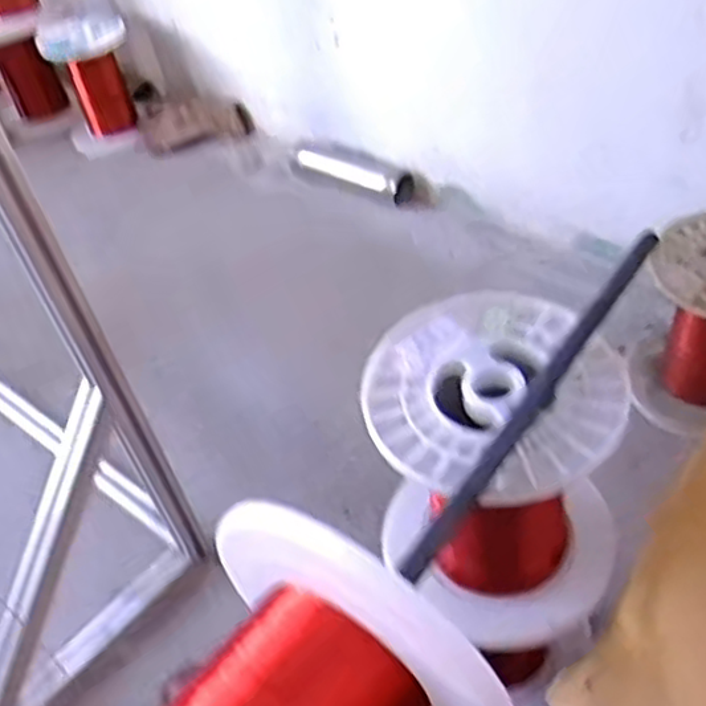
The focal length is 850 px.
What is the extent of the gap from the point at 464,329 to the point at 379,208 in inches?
32.30

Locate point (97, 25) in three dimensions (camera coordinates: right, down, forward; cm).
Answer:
(-48.9, -62.9, 167.7)

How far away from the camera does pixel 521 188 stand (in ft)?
4.432

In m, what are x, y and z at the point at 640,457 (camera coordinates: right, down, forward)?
(0.384, 0.140, 1.101)

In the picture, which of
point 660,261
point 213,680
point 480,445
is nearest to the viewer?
point 213,680

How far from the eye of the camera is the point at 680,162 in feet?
3.629

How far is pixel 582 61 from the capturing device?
1.160 meters

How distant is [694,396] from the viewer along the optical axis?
1.110 metres

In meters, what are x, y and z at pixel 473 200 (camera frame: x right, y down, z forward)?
(0.206, -0.256, 1.425)

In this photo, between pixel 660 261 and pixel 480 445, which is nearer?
pixel 480 445

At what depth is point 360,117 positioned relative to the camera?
1.484 metres

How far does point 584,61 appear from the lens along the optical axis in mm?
1156

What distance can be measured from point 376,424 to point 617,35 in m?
0.730

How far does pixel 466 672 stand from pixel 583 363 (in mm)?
285

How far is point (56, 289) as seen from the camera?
0.756 m

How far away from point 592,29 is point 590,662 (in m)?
0.810

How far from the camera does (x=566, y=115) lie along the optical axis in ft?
4.012

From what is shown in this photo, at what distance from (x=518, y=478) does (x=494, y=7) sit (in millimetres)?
865

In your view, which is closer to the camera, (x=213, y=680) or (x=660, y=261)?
(x=213, y=680)

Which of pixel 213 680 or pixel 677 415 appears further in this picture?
pixel 677 415

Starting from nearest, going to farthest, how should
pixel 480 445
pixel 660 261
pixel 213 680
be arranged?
pixel 213 680
pixel 480 445
pixel 660 261

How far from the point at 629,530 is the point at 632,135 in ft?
1.765

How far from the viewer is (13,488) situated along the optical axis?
3.981 feet
